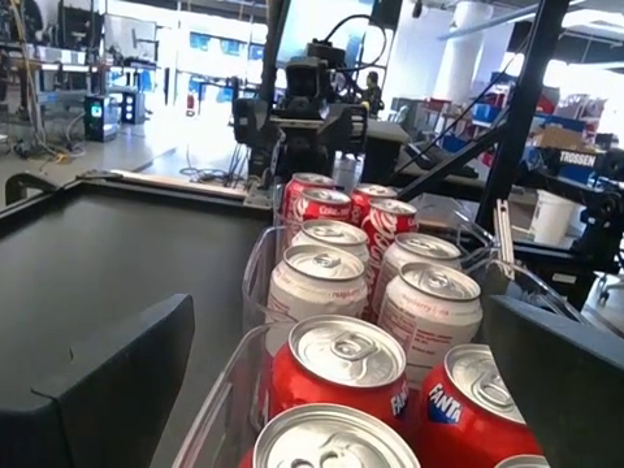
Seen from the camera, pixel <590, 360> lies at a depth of 71 mm.
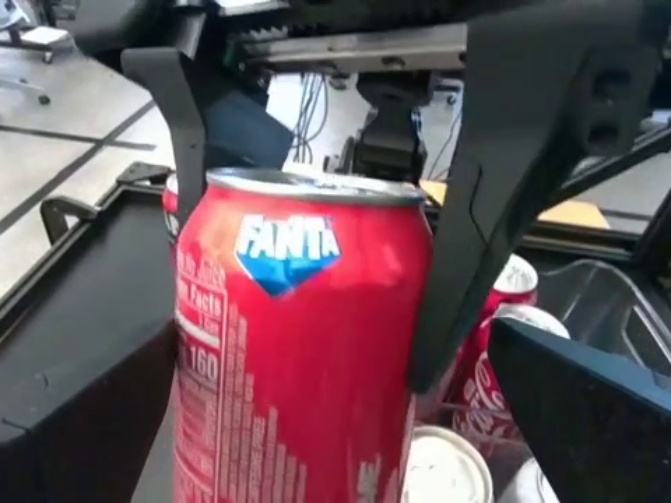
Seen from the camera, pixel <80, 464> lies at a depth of 66 mm.
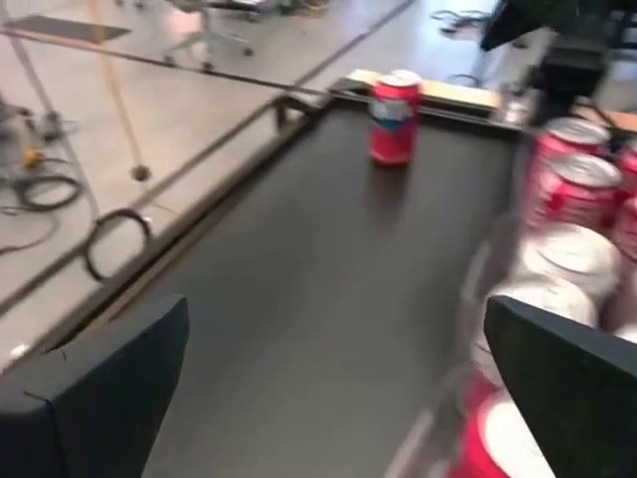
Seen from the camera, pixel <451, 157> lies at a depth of 666 mm.
